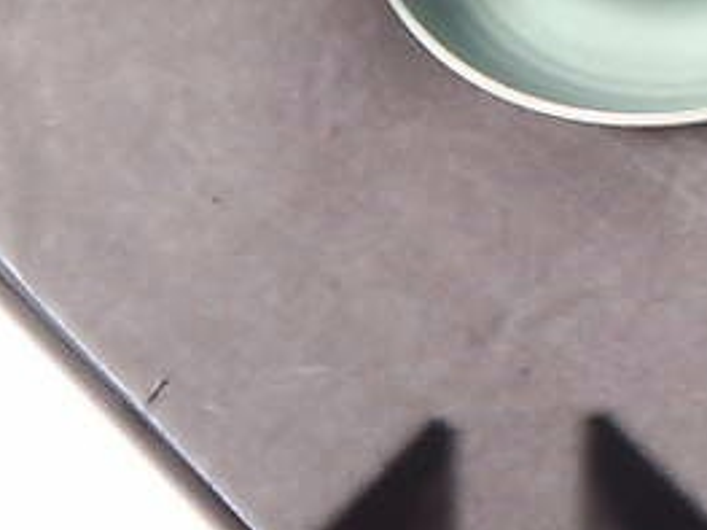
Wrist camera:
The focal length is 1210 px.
What distance is the point at <694, 192> from the camera at (inches)? Reply in plain English. Answer: 12.4in.
What distance is the point at <426, 165> from the camera at (inches)? Reply in plain English. Answer: 13.9in.
What distance is the point at <692, 289> from the camera at (inches)? Reply in plain English. Answer: 12.1in.
What distance is the point at <4, 224> from the camera at (inches)? Reply in plain English. Answer: 16.3in.
What distance is the point at <184, 100> from the camera at (inches)? Reply in plain English. Answer: 15.7in.
